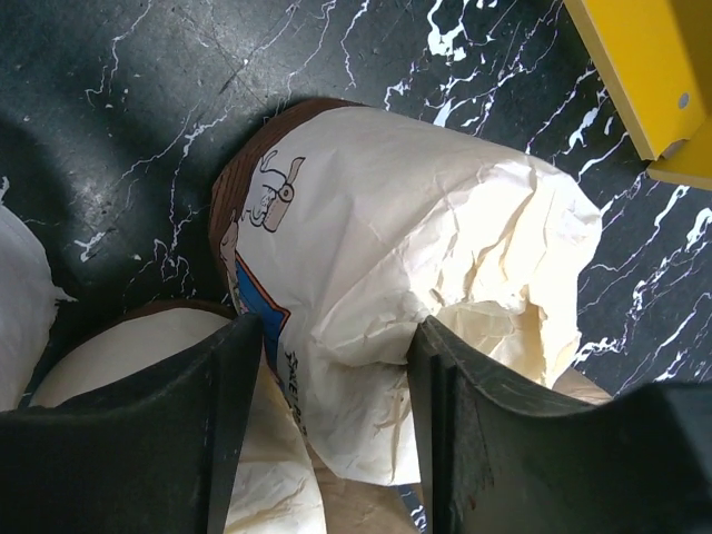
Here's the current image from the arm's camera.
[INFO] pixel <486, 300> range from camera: 128 millimeters
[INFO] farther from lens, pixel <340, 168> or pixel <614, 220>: Pixel <614, 220>
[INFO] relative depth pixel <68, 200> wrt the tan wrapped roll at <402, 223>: 69 millimeters
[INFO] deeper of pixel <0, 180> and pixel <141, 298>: Pixel <141, 298>
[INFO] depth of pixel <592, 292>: 347 millimeters
